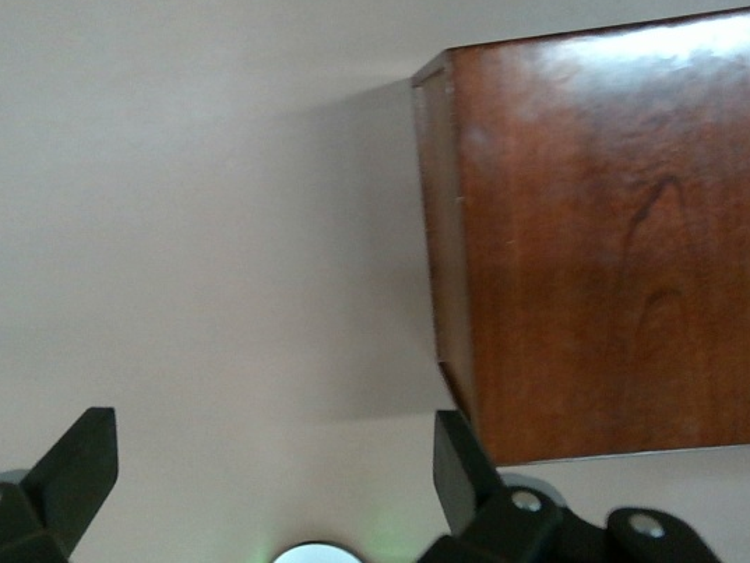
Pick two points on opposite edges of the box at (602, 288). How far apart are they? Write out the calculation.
Actual size ≈ 33.7 cm
Opposite edges: (580, 33), (617, 452)
Apparent size = √((617 − 580)² + (452 − 33)²) = 421 px
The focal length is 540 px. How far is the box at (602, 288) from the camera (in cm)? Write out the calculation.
Depth = focal length × actual size / apparent size = 540 × 33.7 / 421 = 43.2 cm
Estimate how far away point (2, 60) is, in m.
0.631
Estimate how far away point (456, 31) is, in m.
0.594
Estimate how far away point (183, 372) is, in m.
0.687
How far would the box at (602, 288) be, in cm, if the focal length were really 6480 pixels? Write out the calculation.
Depth = focal length × actual size / apparent size = 6480 × 33.7 / 421 = 518.7 cm
